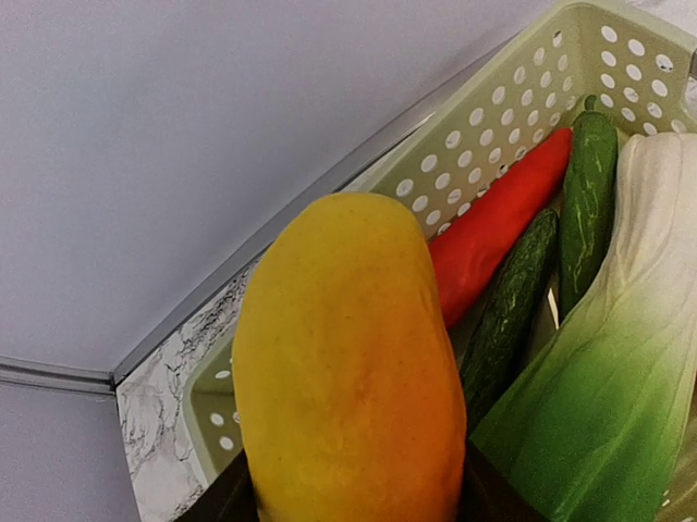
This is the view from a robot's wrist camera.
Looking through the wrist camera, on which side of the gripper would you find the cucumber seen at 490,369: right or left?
right
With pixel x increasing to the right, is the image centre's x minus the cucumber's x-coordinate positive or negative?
negative
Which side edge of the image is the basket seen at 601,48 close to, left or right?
right
